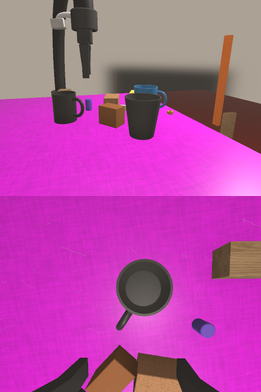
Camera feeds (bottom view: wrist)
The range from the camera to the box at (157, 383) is 8 inches.
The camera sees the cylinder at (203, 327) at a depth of 8 inches.
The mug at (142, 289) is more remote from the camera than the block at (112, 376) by 2 inches.
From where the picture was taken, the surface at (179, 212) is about 10 inches away.
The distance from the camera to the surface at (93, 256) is 10 inches.
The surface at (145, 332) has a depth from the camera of 10 inches.
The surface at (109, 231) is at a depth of 10 inches.
